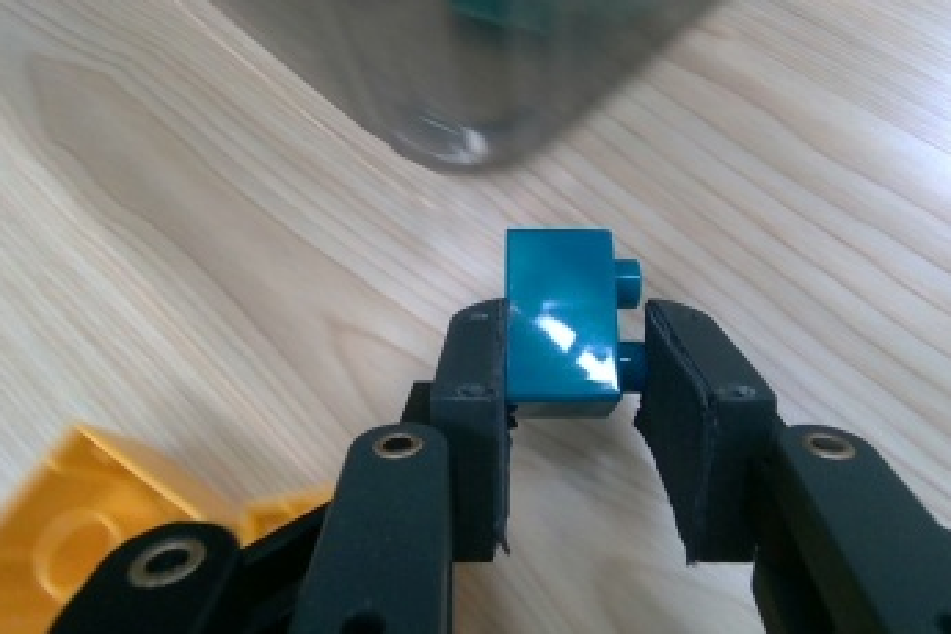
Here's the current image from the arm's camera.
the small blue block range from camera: 9 centimeters
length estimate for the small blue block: 3 centimeters
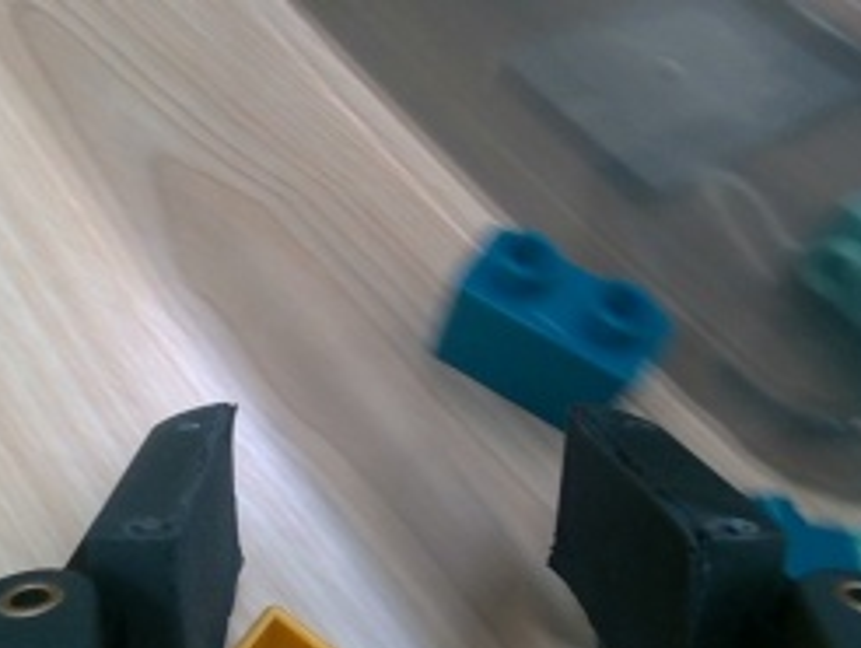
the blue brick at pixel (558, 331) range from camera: 12 centimeters
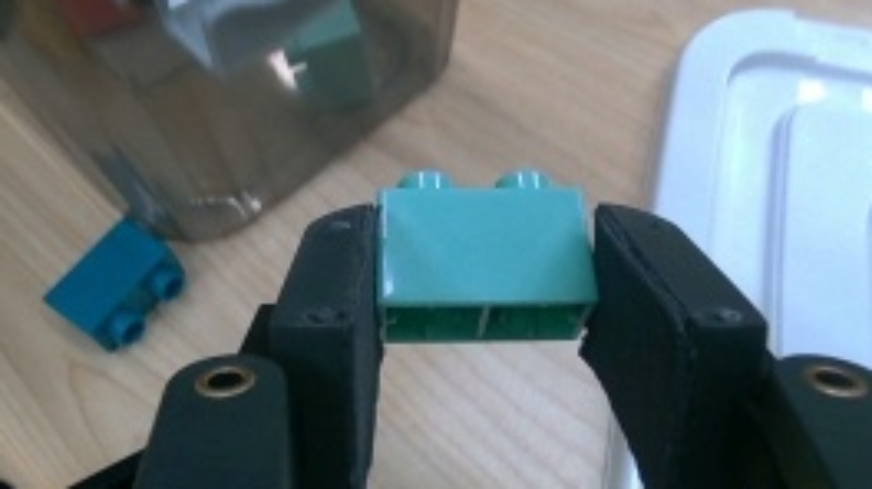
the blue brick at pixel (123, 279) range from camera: 20 centimeters
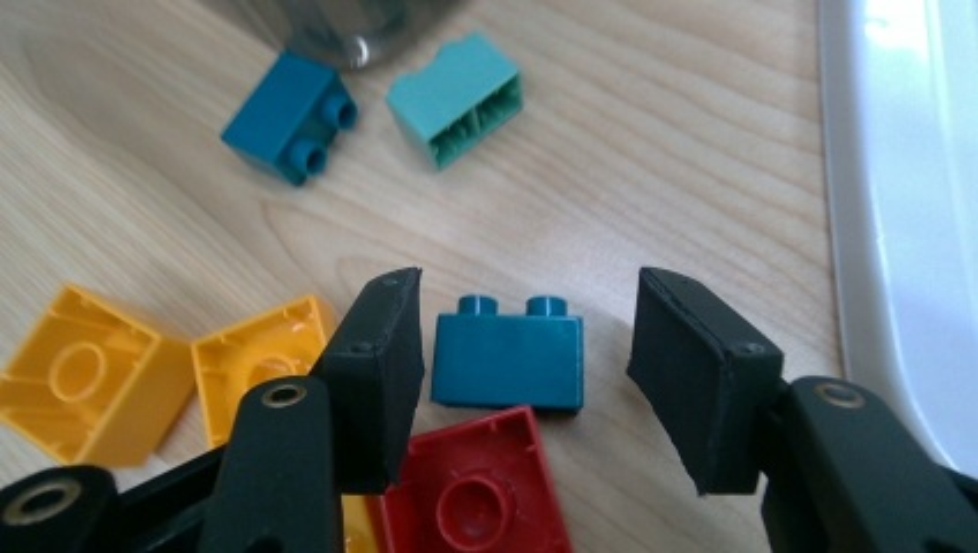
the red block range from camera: 10 centimeters
